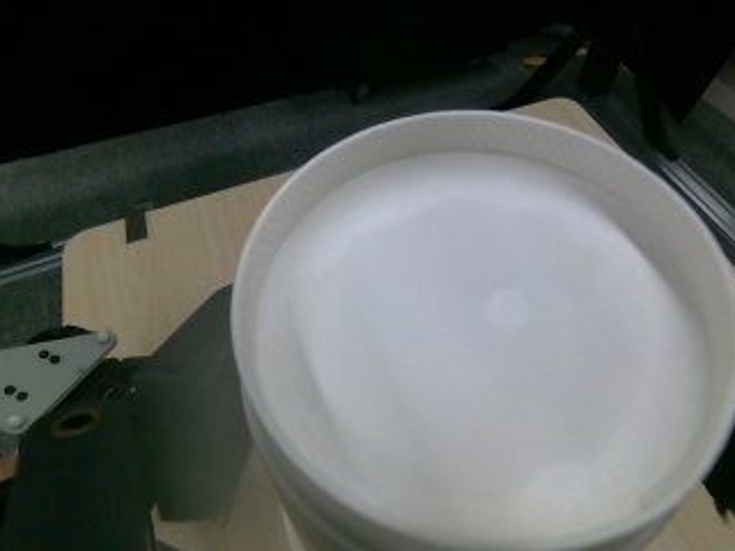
Of the pair the spot at <260, 127> and the top cup near <490, 334>, the one farther out is the spot at <260, 127>.
The distance from the camera to the spot at <14, 343> is 1.28m.
The spot at <726, 102> has a depth from the camera of 1.53m.
From the viewpoint, the spot at <109, 184> is farther than the spot at <630, 272> by approximately 1.49m.
The distance separating the spot at <14, 343> and the top cup near <490, 334> is roughly 1.49m.
Between the spot at <171, 203> and the spot at <485, 164>, the one that lies farther from the camera is the spot at <171, 203>.
Going straight from the spot at <630, 272> to the spot at <171, 203> covers 1.57m.
